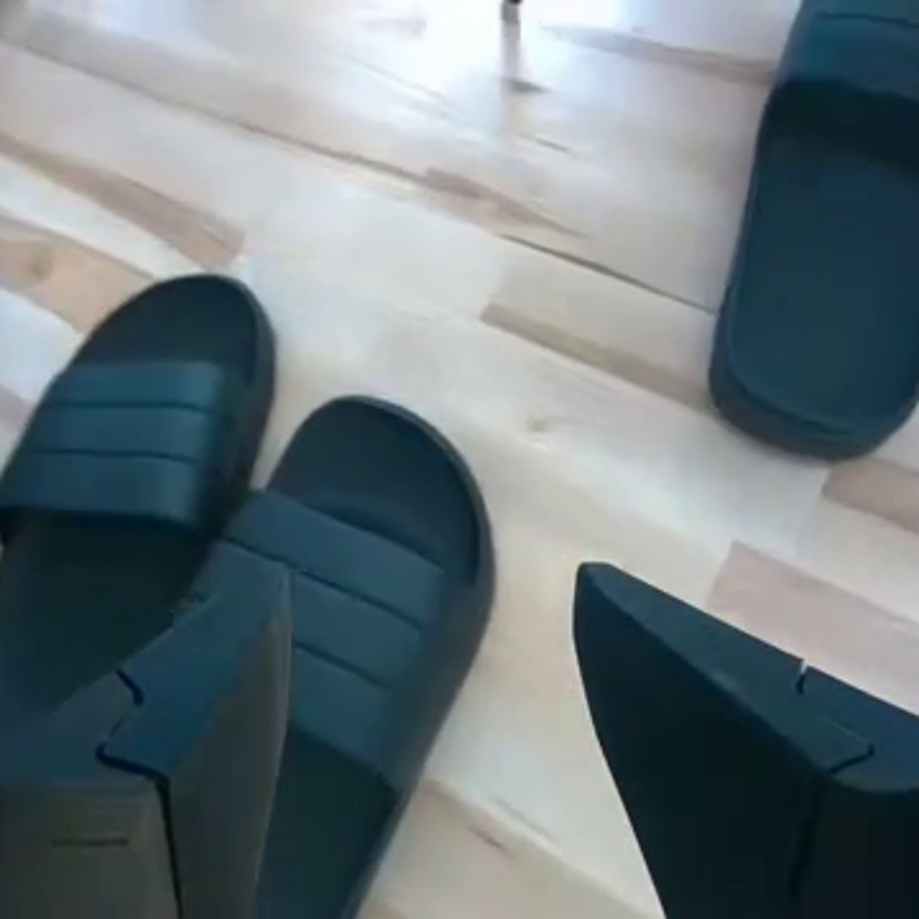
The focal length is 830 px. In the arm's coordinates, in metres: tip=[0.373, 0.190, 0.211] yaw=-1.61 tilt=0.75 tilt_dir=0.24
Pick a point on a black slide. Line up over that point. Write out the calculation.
Black slide: at (892, 131)
Where the gripper would land: (550, 709)
Error right in the picture: about 0.146 m
Error up in the picture: about 0.207 m
Picture right, in the arm's axes = (cos(yaw), sin(yaw)) = (cos(-1.61), sin(-1.61)) = (-0.039, -0.999)
Picture up, in the arm's axes = (-sin(yaw), cos(yaw)) = (0.999, -0.039)
Move = error right * picture right + error up * picture up = 0.146 * (-0.039, -0.999) + 0.207 * (0.999, -0.039) = (0.201, -0.154) m
New position = tip + move = (0.373, 0.190) + (0.201, -0.154) = (0.574, 0.036) m
Distance to move = sqrt(0.201^2 + (-0.154)^2) = 0.253 m
Lined up already (within 0.02 m)? 0.253 >= 0.02, so no
